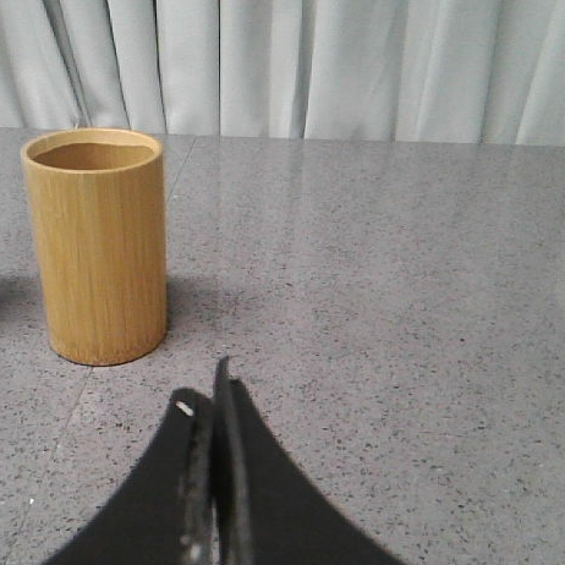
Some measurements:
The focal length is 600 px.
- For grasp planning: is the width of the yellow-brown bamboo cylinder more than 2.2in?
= yes
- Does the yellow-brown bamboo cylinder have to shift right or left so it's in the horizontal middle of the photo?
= right
